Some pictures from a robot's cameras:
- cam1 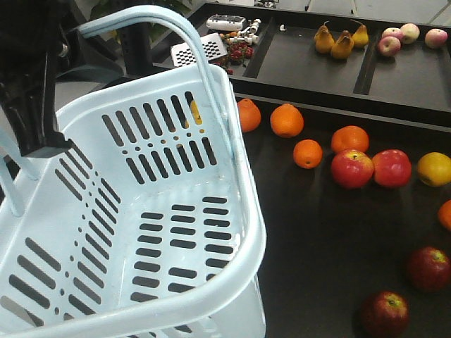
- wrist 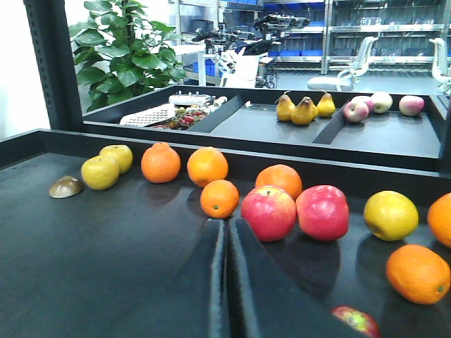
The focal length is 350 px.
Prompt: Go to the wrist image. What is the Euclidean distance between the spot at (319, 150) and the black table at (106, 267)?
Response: about 54.4 centimetres

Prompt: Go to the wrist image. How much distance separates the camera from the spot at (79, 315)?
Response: about 46.0 centimetres

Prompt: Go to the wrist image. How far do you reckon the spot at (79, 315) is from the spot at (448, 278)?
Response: about 47.4 centimetres

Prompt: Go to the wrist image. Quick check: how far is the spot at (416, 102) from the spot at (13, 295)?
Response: about 130.3 centimetres

